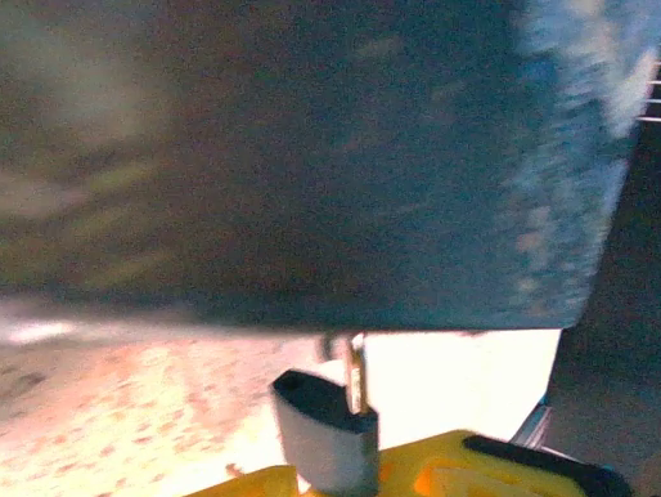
Input: Robot, is the padlock under 30 millimetres from your finger tips? Answer yes or no.
Output: Yes.
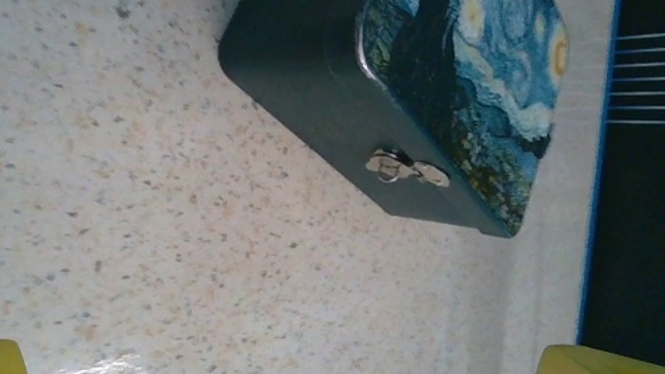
Input: Robot, is the small latch under 200 millimetres from your finger tips? Answer yes or no.
Output: Yes.
